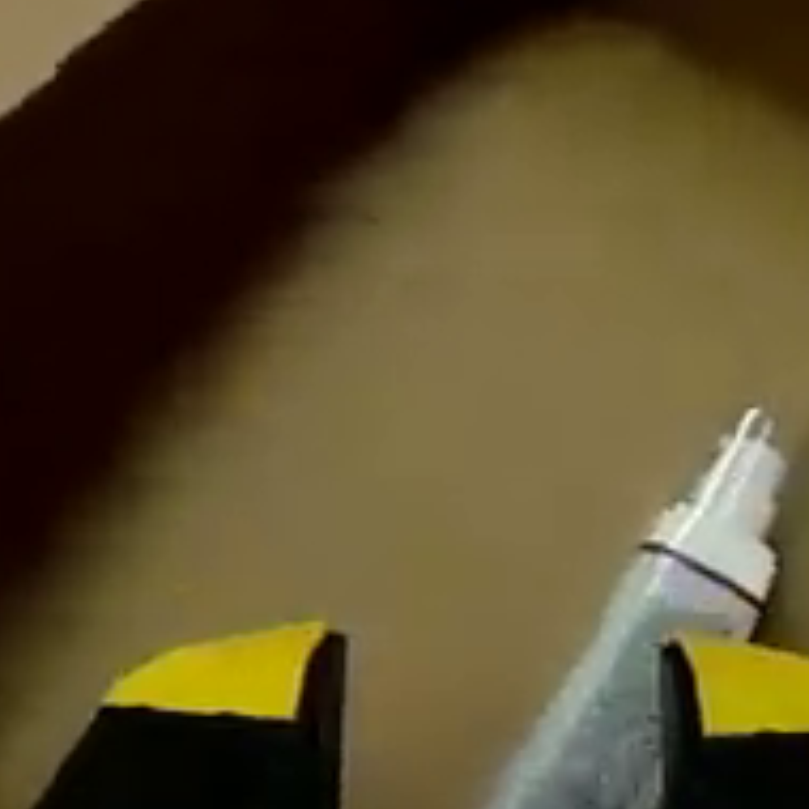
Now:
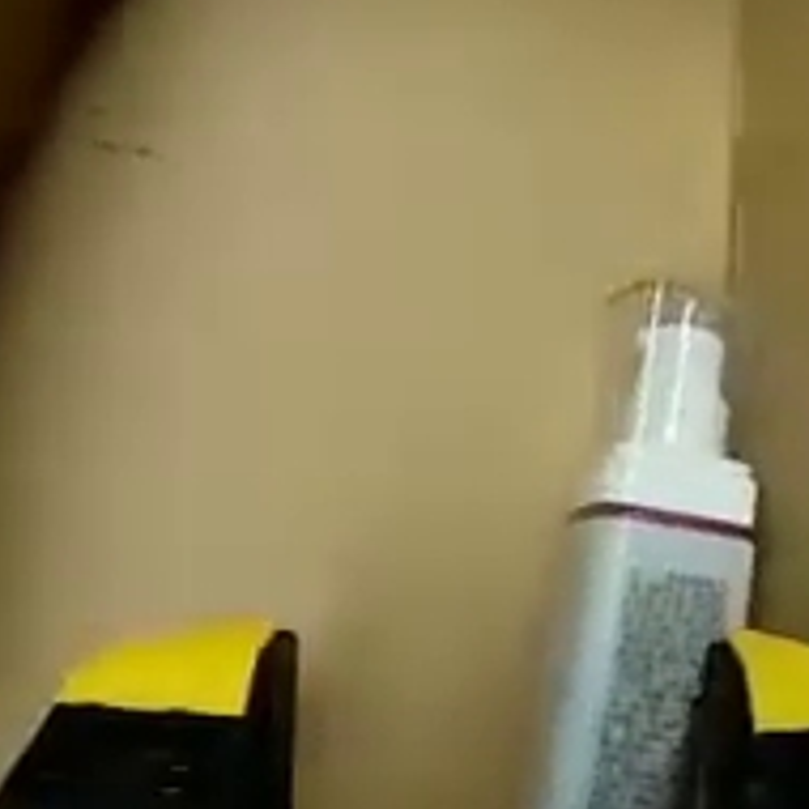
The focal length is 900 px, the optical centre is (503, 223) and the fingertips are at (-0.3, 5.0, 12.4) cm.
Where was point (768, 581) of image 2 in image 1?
[763, 638]
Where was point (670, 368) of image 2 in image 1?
[739, 468]
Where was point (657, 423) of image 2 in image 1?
[717, 504]
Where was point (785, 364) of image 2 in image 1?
out of view
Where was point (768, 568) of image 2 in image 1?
[766, 631]
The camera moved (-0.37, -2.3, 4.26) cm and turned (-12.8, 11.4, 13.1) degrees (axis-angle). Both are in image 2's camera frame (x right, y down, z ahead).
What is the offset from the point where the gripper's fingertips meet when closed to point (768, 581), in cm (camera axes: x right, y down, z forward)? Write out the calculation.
Match in image 1: (763, 638)
Lens distortion: significant, but it mostly cancels in the depth
With the camera's turn undone = (763, 638) rotated by (12.8, -11.4, -13.1) degrees = (623, 361)
Shift in y = 361 − 581 = -220 px
Pixels from centre = 361 − 223 = 138 px
Depth = (focal length × move down − pixels from centre × move ahead) / shift = (900 × (-2.3) − 138 × 4.26) / (-220) = (-2070 − 587.88) / (-220) = -2657.88 / (-220) = 12.1 cm
Right of the camera ≈ 3.9 cm
Down from the camera ≈ 5.3 cm
From the fingertips = (right, down, depth) − fingertips = (3.9, 5.3, 12.1) − (-0.3, 5.0, 12.4) = (4.2, 0.3, -0.3) cm
Between the fingers? maybe
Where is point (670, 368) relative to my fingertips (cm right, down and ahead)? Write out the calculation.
Match in image 1: (739, 468)
Lens distortion: significant, but it mostly cancels in the depth
With the camera's turn undone = (739, 468) rotated by (12.8, -11.4, -13.1) degrees = (575, 222)
Shift in y = 222 − 368 = -146 px
Pixels from centre = 222 − 223 = -1 px
Depth = (focal length × move down − pixels from centre × move ahead) / shift = (900 × (-2.3) − (-1) × 4.26) / (-146) = (-2070 − (-4.26)) / (-146) = -2065.74 / (-146) = 14.1 cm
Right of the camera = (x − centre x) × depth / focal length = (670 − 503) × 14.1 / 900 = 2.6 cm
Down from the camera = (y − centre y) × depth / focal length = (368 − 223) × 14.1 / 900 = 2.3 cm
From the fingertips = (right, down, depth) − fingertips = (2.6, 2.3, 14.1) − (-0.3, 5.0, 12.4) = (2.9, -2.7, 1.7) cm
Between the fingers? no
